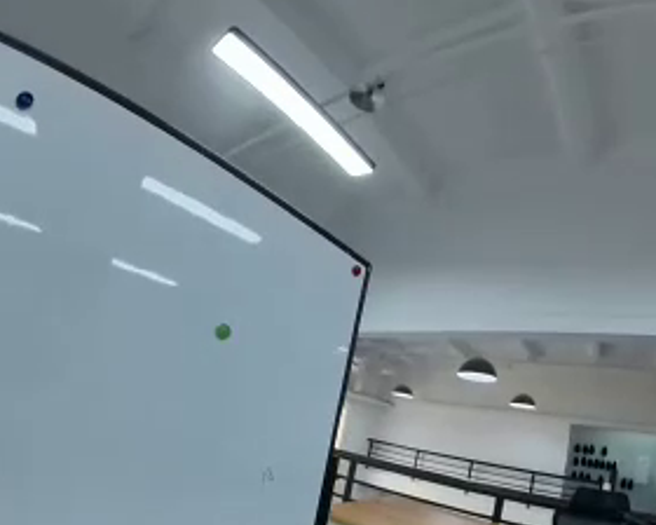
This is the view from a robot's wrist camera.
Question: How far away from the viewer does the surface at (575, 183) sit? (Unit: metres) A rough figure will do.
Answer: 2.71 metres, roughly.

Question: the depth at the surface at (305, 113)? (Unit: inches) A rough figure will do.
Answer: 81 inches.

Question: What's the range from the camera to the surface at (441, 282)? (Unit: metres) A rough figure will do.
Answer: The depth is 3.09 metres.

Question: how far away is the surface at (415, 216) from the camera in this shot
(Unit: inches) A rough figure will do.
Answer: 142 inches, roughly.

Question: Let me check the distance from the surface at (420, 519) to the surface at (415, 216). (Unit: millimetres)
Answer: About 2802 millimetres, straight-line.

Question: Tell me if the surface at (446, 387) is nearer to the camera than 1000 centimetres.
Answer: Yep.

